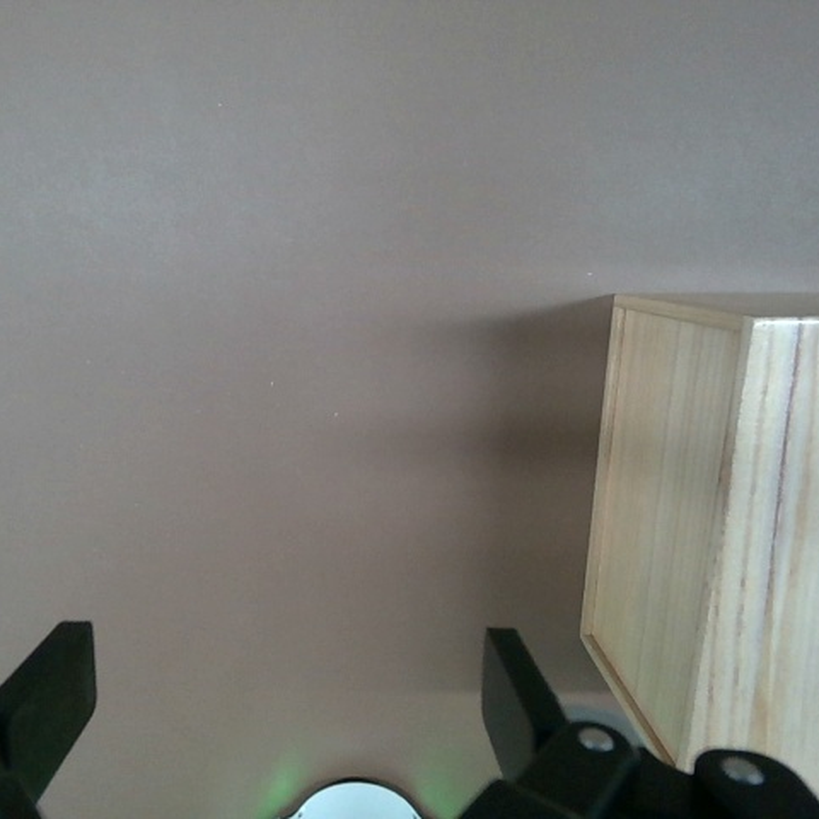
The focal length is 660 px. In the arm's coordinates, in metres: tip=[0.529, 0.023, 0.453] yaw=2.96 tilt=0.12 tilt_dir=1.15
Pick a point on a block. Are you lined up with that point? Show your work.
Block: pixel (726, 627)
Going straight down, the gripper lands at: (333, 384)
Gap right in the picture ~ 0.262 m
Gap up in the picture ~ -0.134 m
Picture right, in the arm's axes = (cos(yaw), sin(yaw)) = (cos(2.96), sin(2.96)) = (-0.984, 0.181)
Picture up, in the arm's axes = (-sin(yaw), cos(yaw)) = (-0.181, -0.984)
Move = gap right * picture right + gap up * picture up = 0.262 * (-0.984, 0.181) + (-0.134) * (-0.181, -0.984) = (-0.234, 0.179) m
New position = tip + move = (0.529, 0.023) + (-0.234, 0.179) = (0.295, 0.202) m
Length of the move = sqrt((-0.234)**2 + 0.179**2) = 0.295 m
Lined up (within 0.02 m)? 0.295 >= 0.02, so no
